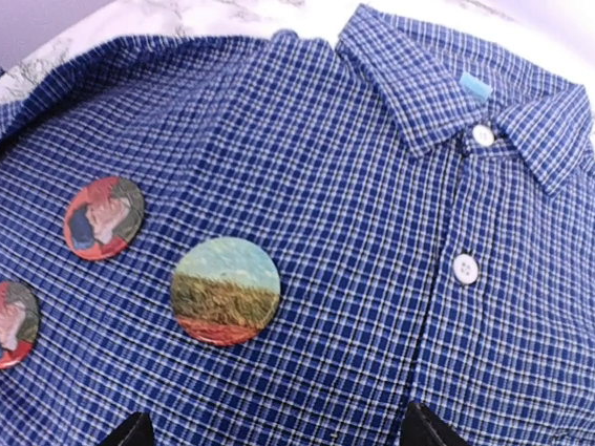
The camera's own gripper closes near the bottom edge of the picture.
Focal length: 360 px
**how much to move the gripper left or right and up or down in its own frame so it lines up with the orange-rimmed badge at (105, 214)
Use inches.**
3.1 in to the left / 1.3 in up

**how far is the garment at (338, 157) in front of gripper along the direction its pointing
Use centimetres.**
10.9 cm

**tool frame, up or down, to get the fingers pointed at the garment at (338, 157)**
up

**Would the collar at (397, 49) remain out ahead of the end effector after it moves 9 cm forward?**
yes

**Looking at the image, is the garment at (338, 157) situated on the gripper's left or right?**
right

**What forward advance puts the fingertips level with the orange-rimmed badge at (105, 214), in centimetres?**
8.8 cm

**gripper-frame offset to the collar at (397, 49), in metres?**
0.074 m to the right / 0.113 m up / 0.152 m forward

